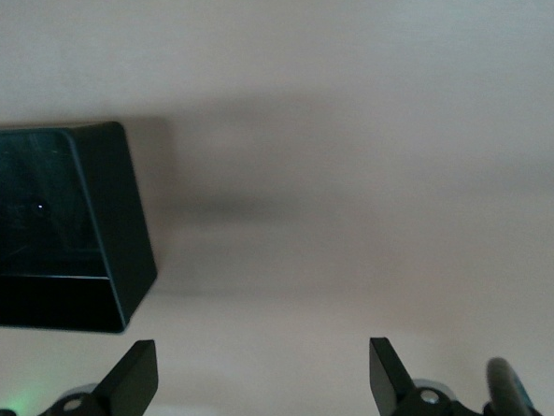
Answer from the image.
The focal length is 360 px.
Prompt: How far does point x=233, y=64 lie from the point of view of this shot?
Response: 39.0 centimeters

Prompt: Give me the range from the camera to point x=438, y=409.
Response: 9.6 centimeters

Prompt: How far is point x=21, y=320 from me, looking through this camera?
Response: 44.6 centimeters

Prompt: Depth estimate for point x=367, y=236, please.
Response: 43.5 centimeters

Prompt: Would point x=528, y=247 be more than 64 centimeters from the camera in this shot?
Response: nope

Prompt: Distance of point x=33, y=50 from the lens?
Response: 42.2 centimeters

